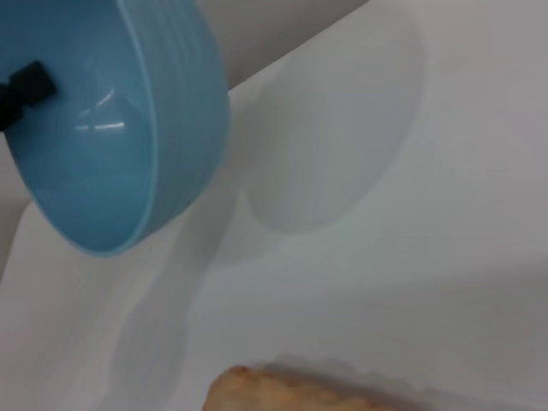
tilted blue bowl pixel: <112, 128>
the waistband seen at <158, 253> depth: Not in the image
estimated 3D distance, the spot at pixel <426, 58> to the spot at pixel <353, 235>: 121 millimeters
